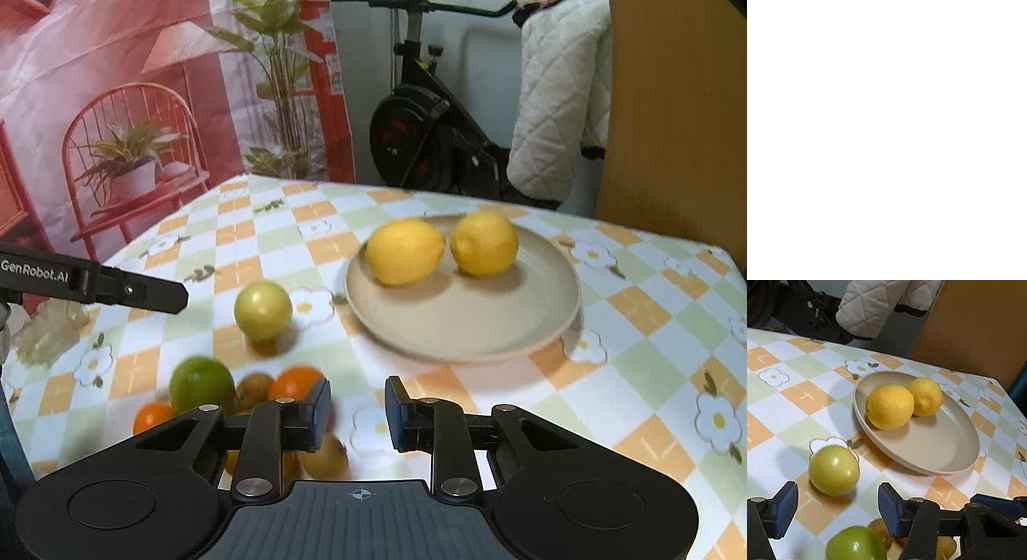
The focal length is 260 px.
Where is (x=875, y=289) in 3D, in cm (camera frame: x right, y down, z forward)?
(-2.1, -40.4, 74.8)

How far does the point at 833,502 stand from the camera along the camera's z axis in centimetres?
24.2

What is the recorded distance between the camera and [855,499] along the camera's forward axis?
0.256 metres

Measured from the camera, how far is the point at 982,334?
67.1 centimetres

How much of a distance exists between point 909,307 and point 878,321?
4.88 inches

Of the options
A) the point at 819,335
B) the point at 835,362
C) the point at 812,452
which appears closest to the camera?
the point at 812,452

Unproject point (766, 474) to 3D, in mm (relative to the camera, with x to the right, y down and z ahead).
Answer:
(-115, 53, 231)

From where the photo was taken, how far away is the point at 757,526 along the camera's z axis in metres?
0.074

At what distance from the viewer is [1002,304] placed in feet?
2.004

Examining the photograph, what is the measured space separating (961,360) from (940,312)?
0.152 m

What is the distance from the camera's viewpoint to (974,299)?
2.036 feet

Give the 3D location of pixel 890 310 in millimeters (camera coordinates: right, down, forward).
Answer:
(21, -356, 815)

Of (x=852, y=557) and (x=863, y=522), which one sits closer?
(x=852, y=557)

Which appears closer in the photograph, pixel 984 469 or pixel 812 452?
pixel 812 452

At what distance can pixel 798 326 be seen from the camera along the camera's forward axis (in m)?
1.089

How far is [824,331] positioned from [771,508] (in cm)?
108.6

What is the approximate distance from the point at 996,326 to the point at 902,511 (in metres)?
0.680

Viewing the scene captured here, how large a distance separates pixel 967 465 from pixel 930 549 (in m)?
0.280

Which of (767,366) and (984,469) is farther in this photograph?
(984,469)

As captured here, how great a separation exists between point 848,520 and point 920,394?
196 mm

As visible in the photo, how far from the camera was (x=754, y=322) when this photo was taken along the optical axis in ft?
3.583

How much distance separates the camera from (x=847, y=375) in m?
0.414

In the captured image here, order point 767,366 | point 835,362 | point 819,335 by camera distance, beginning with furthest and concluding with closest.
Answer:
point 819,335 > point 835,362 > point 767,366
